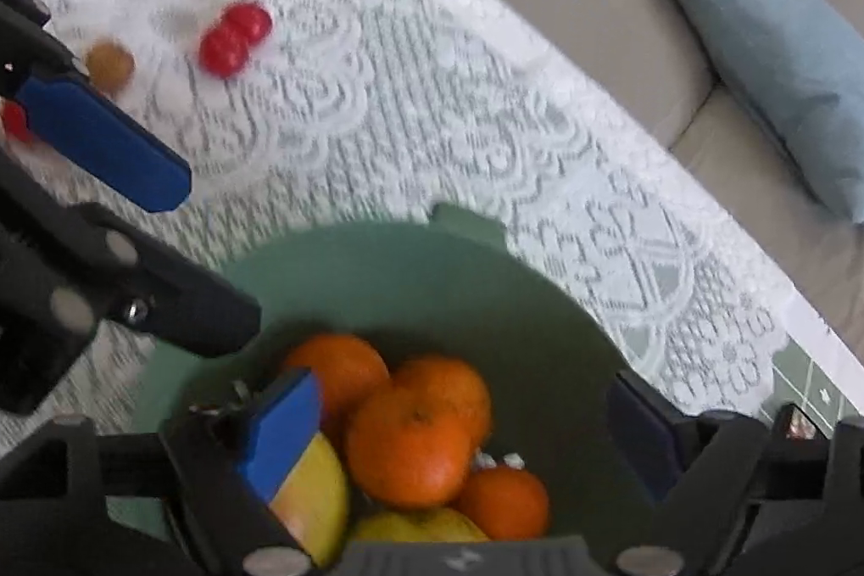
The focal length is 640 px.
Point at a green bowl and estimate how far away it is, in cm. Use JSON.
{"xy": [415, 288], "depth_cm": 25.3}
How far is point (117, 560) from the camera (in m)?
0.050
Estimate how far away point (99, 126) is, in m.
0.140
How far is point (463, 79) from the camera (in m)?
0.444
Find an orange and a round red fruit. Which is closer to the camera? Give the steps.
Orange: at (410, 453), depth ≈ 20.4 cm
Round red fruit: at (221, 51), depth ≈ 32.7 cm
Comparison: 20.4 < 32.7
Closer: orange
